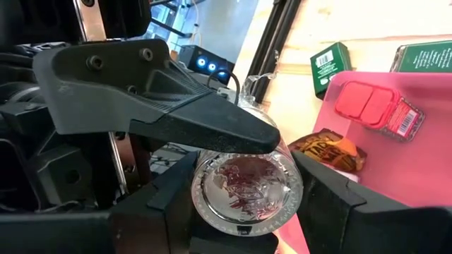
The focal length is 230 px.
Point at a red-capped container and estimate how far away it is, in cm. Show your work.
Pixel: (372, 104)
Endpoints: (342, 91), (419, 125)
Apparent size = sqrt((419 - 342)^2 + (125 - 91)^2) = 84 px
True size: about 10.1 cm
Distance = focal length * true size / apparent size = 230 * 10.1 / 84 = 27.7 cm
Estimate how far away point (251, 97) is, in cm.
55.0
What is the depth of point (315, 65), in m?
0.40
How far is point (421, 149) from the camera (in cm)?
27.4
